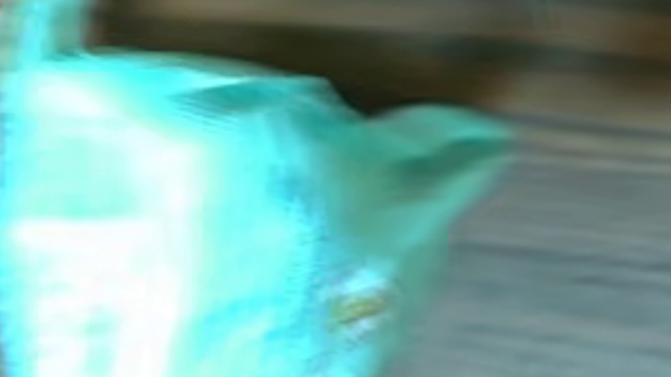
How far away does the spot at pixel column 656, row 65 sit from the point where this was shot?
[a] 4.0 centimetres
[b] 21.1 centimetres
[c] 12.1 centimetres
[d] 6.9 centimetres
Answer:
[c] 12.1 centimetres
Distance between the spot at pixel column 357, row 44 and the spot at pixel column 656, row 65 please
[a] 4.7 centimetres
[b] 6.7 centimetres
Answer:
[a] 4.7 centimetres
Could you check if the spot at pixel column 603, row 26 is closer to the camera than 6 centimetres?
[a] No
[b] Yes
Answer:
[a] No
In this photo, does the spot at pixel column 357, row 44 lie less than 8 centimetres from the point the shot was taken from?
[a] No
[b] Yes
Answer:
[a] No
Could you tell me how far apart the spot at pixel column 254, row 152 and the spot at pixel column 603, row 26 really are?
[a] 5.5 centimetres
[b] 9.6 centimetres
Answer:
[a] 5.5 centimetres
